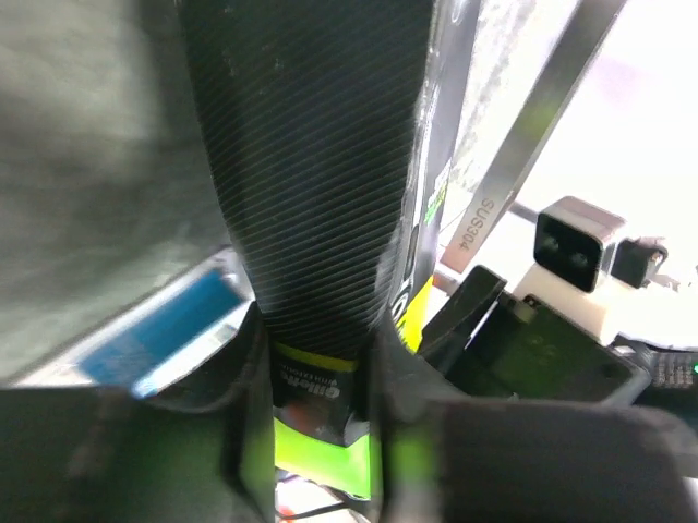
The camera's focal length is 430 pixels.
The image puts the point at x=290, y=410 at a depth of 133 millimeters.
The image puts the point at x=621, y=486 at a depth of 30 millimeters.
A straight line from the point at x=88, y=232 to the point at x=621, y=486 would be 144 millimeters long.
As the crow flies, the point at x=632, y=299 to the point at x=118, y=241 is 247 millimeters.
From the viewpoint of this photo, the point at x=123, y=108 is 119 millimeters away.
